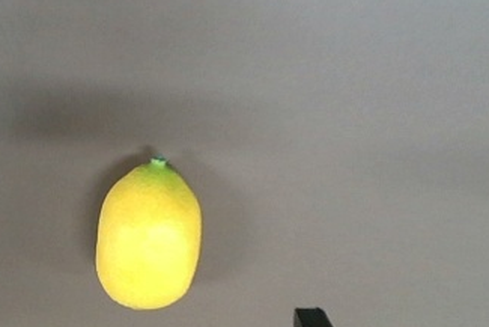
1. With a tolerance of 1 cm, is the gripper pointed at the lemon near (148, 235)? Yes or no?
No
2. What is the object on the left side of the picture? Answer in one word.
Lemon
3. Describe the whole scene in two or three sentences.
A yellow lemon with a green stem end rests on a plain grey surface, with soft shadows around it. A small black object, possibly the tip of a gripper, pokes in at the bottom edge. The rest of the surface is empty.
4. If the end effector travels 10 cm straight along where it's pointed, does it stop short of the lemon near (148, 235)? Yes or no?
Yes
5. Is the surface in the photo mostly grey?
Yes, the surface is mostly a plain grey.
